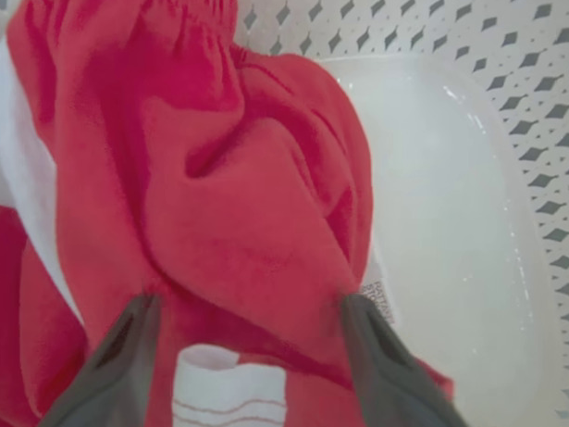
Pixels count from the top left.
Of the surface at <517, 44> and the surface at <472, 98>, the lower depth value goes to the surface at <517, 44>.
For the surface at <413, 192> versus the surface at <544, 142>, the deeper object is the surface at <413, 192>.
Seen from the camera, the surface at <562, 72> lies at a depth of 17 centimetres.
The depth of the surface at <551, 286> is 20 centimetres.
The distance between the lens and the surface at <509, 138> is 20 centimetres.
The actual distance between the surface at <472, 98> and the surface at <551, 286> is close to 9 centimetres.
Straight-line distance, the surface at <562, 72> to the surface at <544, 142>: 3 centimetres.
